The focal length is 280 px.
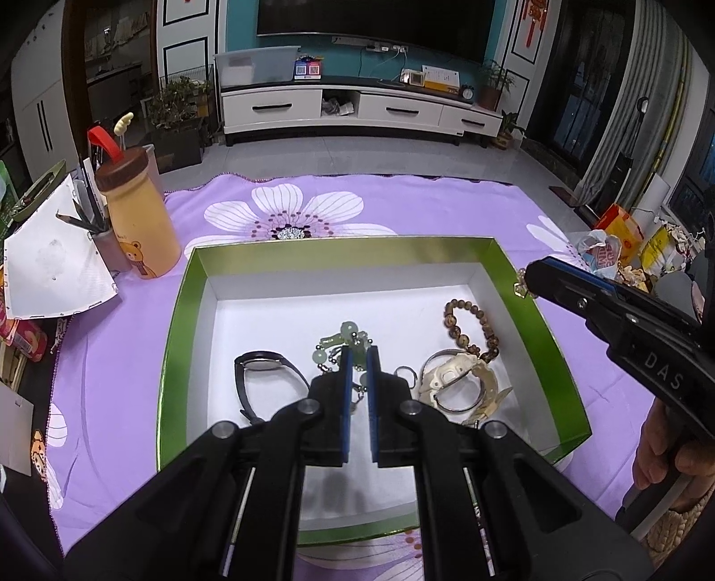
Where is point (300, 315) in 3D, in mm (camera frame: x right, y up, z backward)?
(-52, -30, -247)

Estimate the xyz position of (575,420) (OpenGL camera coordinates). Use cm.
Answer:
(16.3, -10.3, -13.7)

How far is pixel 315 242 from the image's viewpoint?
0.212 metres

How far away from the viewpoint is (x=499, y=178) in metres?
1.589

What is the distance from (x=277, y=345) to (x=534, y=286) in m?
0.199

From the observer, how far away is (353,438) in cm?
18.2

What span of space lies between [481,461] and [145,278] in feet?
1.122

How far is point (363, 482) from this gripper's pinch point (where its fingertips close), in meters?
0.114

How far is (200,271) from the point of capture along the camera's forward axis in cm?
20.2

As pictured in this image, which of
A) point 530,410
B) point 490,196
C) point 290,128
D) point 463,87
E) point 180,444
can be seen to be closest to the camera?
point 180,444

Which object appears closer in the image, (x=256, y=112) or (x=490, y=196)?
(x=490, y=196)

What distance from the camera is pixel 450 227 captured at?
0.370m

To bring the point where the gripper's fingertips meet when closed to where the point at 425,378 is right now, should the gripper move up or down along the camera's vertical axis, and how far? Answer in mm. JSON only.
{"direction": "down", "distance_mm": 39}

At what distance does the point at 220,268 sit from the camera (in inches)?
8.38

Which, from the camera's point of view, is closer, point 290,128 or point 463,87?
point 290,128

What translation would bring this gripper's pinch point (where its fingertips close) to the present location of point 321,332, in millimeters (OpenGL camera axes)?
(-32, -9, -109)

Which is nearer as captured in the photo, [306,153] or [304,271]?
[304,271]

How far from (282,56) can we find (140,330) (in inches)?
63.46

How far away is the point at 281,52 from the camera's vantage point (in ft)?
3.559

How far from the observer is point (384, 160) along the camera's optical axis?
1.485 meters

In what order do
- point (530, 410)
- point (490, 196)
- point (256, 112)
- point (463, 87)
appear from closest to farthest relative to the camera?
point (530, 410)
point (490, 196)
point (256, 112)
point (463, 87)

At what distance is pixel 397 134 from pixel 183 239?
5.857 feet

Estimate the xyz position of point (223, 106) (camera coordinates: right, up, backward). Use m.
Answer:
(-0.778, 1.027, -1.214)

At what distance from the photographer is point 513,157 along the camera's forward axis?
1.992m

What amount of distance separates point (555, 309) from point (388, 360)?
0.245 m

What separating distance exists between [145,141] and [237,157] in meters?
0.610

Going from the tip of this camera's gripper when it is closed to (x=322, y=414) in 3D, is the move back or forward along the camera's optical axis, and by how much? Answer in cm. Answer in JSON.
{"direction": "back", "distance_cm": 5.3}
